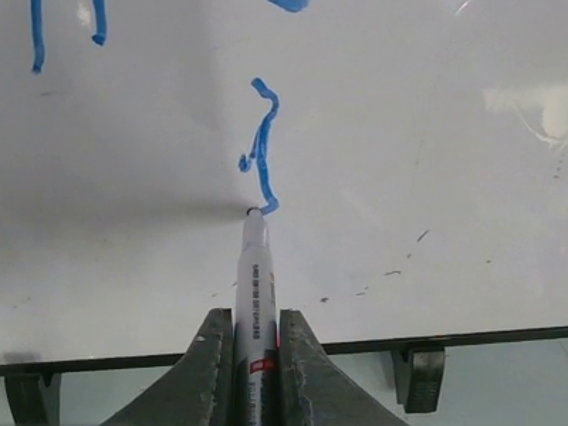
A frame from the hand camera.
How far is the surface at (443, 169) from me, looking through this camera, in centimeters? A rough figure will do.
about 20cm
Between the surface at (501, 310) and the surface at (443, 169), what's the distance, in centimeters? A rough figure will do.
about 7cm
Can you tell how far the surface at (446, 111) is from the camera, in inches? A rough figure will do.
about 8in
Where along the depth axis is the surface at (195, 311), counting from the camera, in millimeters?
about 226mm
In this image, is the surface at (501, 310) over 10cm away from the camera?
yep
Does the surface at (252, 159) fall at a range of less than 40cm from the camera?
yep
